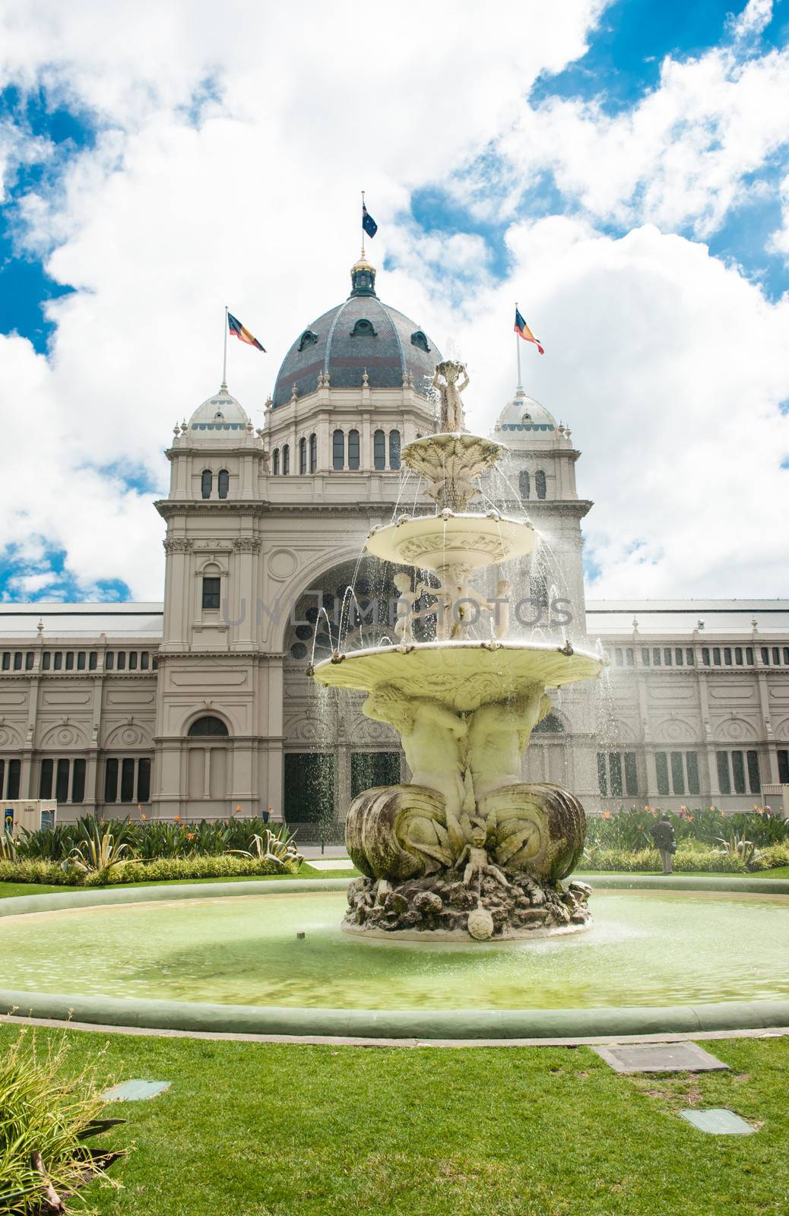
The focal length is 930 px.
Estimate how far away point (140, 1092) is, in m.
4.81
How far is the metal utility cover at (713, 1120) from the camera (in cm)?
427.7
